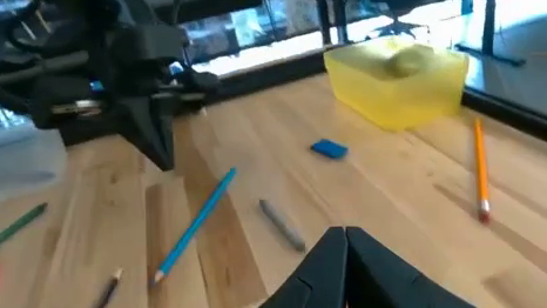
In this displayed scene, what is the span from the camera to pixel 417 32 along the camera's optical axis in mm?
3662

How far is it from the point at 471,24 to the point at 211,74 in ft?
13.33

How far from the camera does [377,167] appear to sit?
39.8 cm

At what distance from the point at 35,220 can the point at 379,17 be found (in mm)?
3773

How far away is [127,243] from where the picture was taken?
376mm

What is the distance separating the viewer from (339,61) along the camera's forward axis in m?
0.53

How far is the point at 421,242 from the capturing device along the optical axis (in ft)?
0.95

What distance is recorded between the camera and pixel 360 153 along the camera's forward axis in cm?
43.3

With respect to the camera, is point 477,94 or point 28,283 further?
point 477,94

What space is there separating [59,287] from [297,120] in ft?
1.14

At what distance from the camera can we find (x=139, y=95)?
392mm

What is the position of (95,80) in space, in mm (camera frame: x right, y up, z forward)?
(-166, 68, 380)

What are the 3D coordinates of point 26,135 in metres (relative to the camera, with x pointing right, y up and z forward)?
(-0.356, 0.025, 0.591)

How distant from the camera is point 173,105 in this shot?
41.6 centimetres

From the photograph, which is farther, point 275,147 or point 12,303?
point 275,147

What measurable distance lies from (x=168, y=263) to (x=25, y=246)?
181mm

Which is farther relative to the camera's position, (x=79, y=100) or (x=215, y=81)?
(x=215, y=81)

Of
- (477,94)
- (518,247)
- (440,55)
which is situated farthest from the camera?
(440,55)

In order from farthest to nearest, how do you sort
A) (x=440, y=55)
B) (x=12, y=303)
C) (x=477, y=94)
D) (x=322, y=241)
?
(x=440, y=55)
(x=477, y=94)
(x=12, y=303)
(x=322, y=241)

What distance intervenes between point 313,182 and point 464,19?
13.617ft

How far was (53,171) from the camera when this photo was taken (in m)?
0.53

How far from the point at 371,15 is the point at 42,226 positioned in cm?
371.0

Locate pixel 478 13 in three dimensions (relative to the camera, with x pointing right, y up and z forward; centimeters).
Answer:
(210.0, 144.1, 377.0)
